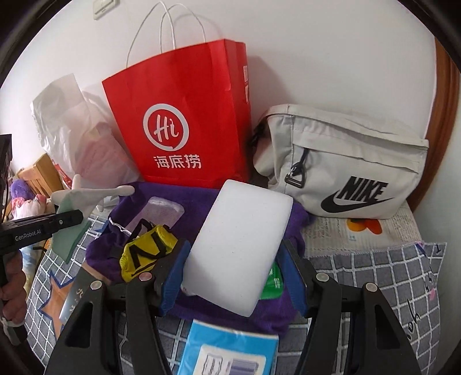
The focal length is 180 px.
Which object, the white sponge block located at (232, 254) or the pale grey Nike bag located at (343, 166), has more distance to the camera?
pale grey Nike bag
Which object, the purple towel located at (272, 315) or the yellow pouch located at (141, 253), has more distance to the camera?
yellow pouch
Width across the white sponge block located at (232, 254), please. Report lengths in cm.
4.7
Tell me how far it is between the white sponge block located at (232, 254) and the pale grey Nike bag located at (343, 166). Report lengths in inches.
8.5
